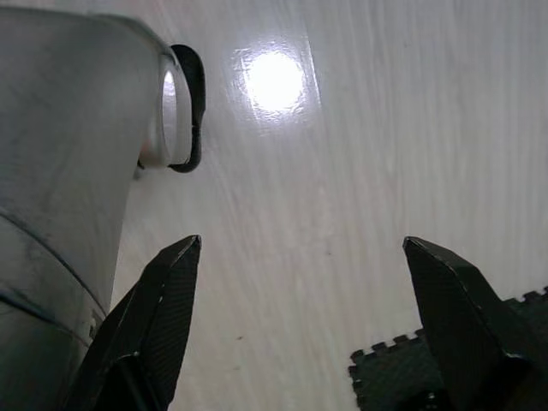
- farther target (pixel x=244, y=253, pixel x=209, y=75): pixel x=244, y=253
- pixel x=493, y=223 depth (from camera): 66.9 cm
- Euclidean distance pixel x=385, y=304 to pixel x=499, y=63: 48.3 cm
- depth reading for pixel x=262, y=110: 55.3 cm
